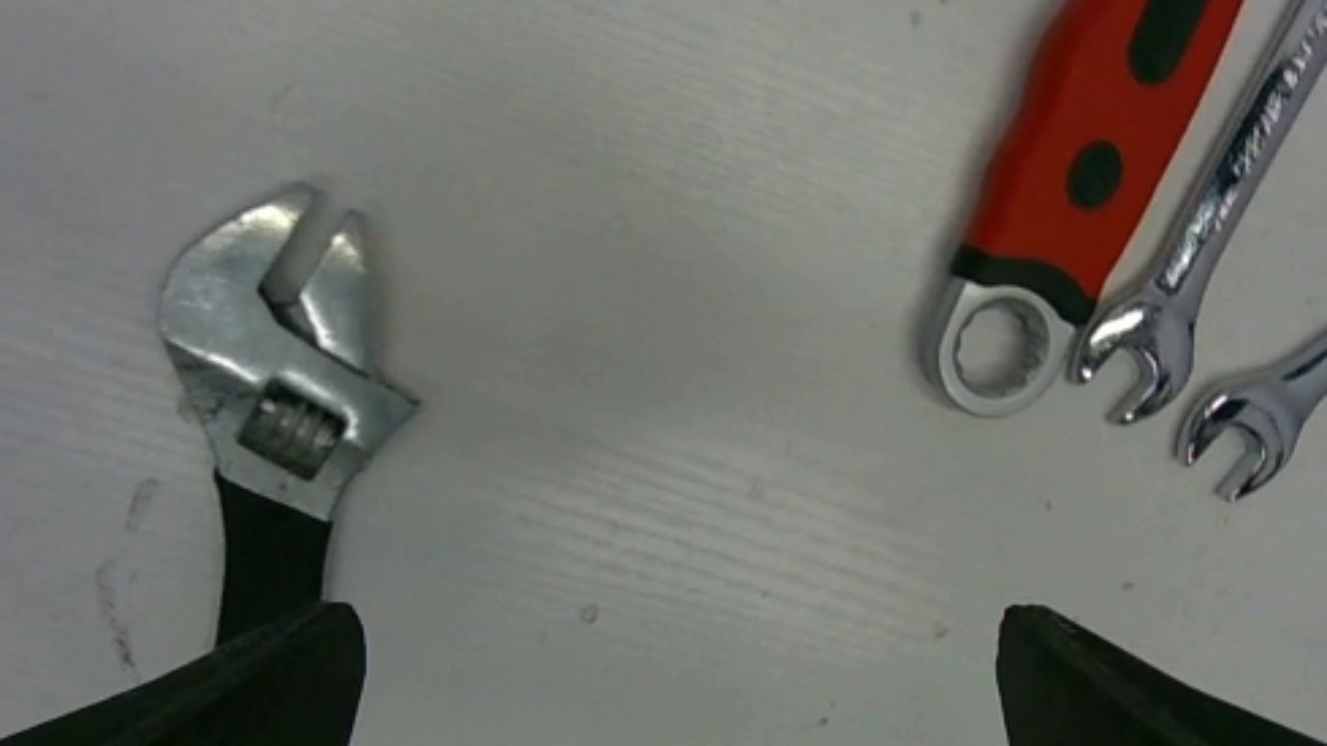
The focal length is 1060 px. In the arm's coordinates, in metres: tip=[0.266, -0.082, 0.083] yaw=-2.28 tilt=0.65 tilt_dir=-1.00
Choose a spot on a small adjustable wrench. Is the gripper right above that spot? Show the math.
Small adjustable wrench: at (291, 405)
Where the gripper would land: (612, 483)
Offset right in the image ≈ -0.062 m
Offset up in the image ≈ 0.022 m
Image right, in the arm's axes = (cos(yaw), sin(yaw)) = (cos(-2.28), sin(-2.28)) = (-0.651, -0.759)
Image up, in the arm's axes = (-sin(yaw), cos(yaw)) = (0.759, -0.651)
Move = offset right × image right + offset up × image up = -0.062 × (-0.651, -0.759) + 0.022 × (0.759, -0.651) = (0.057, 0.033) m
New position = tip + move = (0.266, -0.082) + (0.057, 0.033) = (0.323, -0.049) m
Distance to move = √(0.057² + 0.033²) = 0.066 m
Lined up (within 0.02 m)? 0.066 ≥ 0.02, so no
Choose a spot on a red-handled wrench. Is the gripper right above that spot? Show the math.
Red-handled wrench: at (1124, 66)
Where the gripper would land: (612, 483)
Offset right in the image ≈ 0.103 m
Offset up in the image ≈ 0.083 m
Image right, in the arm's axes = (cos(yaw), sin(yaw)) = (cos(-2.28), sin(-2.28)) = (-0.651, -0.759)
Image up, in the arm's axes = (-sin(yaw), cos(yaw)) = (0.759, -0.651)
Move = offset right × image right + offset up × image up = 0.103 × (-0.651, -0.759) + 0.083 × (0.759, -0.651) = (-0.004, -0.132) m
New position = tip + move = (0.266, -0.082) + (-0.004, -0.132) = (0.262, -0.214) m
Distance to move = √((-0.004)² + (-0.132)²) = 0.132 m
Lined up (within 0.02 m)? 0.132 ≥ 0.02, so no
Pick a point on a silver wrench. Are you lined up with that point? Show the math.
Silver wrench: at (1287, 74)
Where the gripper would land: (612, 483)
Offset right in the image ≈ 0.150 m
Offset up in the image ≈ 0.084 m
Image right, in the arm's axes = (cos(yaw), sin(yaw)) = (cos(-2.28), sin(-2.28)) = (-0.651, -0.759)
Image up, in the arm's axes = (-sin(yaw), cos(yaw)) = (0.759, -0.651)
Move = offset right × image right + offset up × image up = 0.150 × (-0.651, -0.759) + 0.084 × (0.759, -0.651) = (-0.034, -0.169) m
New position = tip + move = (0.266, -0.082) + (-0.034, -0.169) = (0.232, -0.251) m
Distance to move = √((-0.034)² + (-0.169)²) = 0.172 m
Lined up (within 0.02 m)? 0.172 ≥ 0.02, so no
